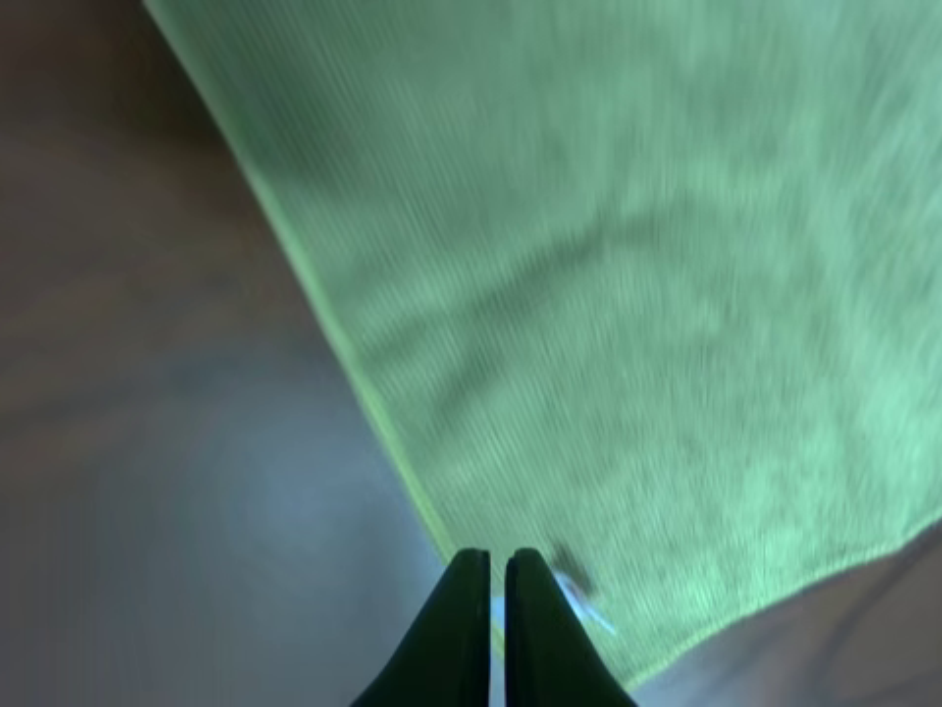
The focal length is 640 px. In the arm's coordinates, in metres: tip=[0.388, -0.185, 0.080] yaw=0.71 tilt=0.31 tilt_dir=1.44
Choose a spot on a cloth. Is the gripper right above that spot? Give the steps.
Cloth: at (699, 234)
Going straight down, the gripper lands at: (414, 396)
Offset right in the image ≈ 0.084 m
Offset up in the image ≈ 0.045 m
Image right, in the arm's axes = (cos(yaw), sin(yaw)) = (cos(0.71), sin(0.71)) = (0.758, 0.652)
Image up, in the arm's axes = (-sin(yaw), cos(yaw)) = (-0.652, 0.758)
Move = offset right × image right + offset up × image up = 0.084 × (0.758, 0.652) + 0.045 × (-0.652, 0.758) = (0.034, 0.089) m
Target = tip + move = (0.388, -0.185) + (0.034, 0.089) = (0.422, -0.096) m
Distance to move = √(0.034² + 0.089²) = 0.095 m
Lined up (within 0.02 m)? 0.095 ≥ 0.02, so no
